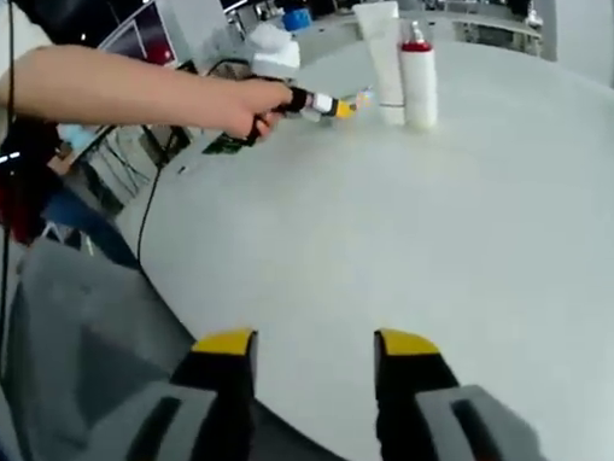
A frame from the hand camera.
Query: what depth is the tall white tube at x=378, y=41 at
Tell me briefly.
Result: Approximately 0.249 meters.
Query: Work out which of the point at x=358, y=73 and the red cap at x=416, y=47 is closer to the camera. Answer in a sentence.
Result: The red cap at x=416, y=47 is closer to the camera.
Query: How far does the point at x=410, y=192 lie from the point of view of this shot? Answer in a sentence.
Result: It's about 0.251 meters away.
